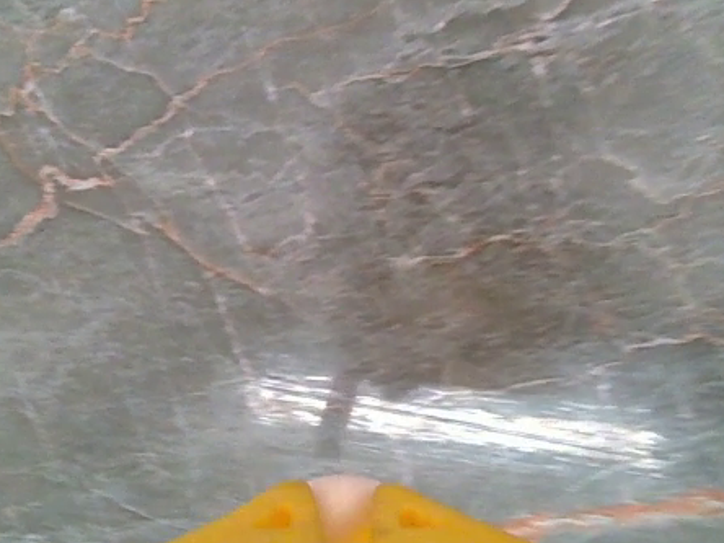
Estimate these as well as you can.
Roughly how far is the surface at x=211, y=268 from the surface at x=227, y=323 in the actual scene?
about 11 millimetres

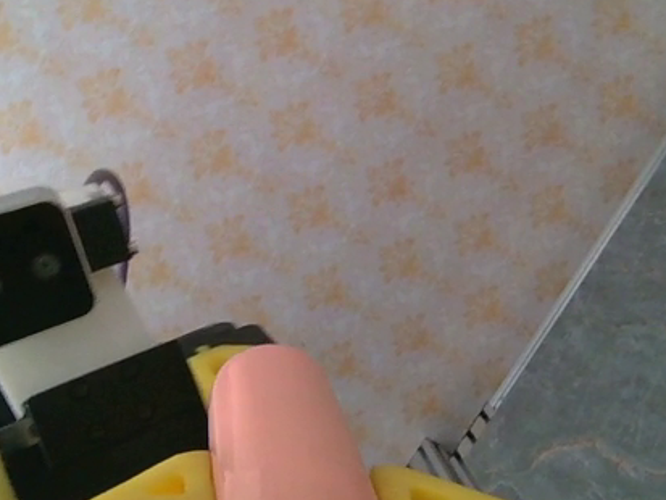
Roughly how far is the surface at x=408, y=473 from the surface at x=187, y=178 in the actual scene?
about 620 millimetres

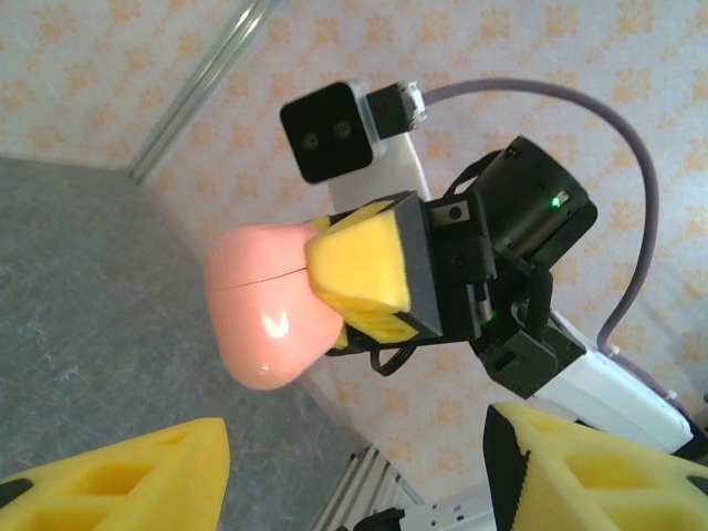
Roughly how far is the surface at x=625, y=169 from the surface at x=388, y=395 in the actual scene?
about 539 millimetres

